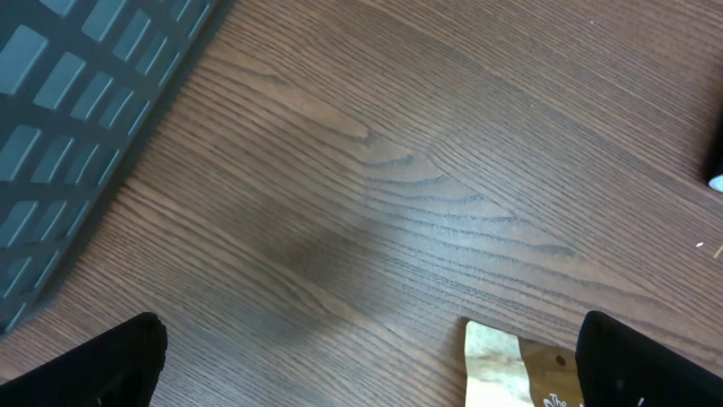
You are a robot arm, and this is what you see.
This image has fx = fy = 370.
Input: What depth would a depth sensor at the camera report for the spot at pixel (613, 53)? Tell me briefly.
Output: Approximately 30 centimetres.
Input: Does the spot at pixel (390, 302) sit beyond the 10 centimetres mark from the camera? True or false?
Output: true
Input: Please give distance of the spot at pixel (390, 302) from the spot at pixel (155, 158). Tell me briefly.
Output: Somewhere around 21 centimetres.
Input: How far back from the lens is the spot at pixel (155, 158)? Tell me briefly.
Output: It's roughly 28 centimetres from the lens.
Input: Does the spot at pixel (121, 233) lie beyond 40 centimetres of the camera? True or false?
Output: false
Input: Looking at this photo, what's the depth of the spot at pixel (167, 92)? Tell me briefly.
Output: I'd estimate 26 centimetres.
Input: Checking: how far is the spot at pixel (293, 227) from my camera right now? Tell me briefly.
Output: About 28 centimetres.
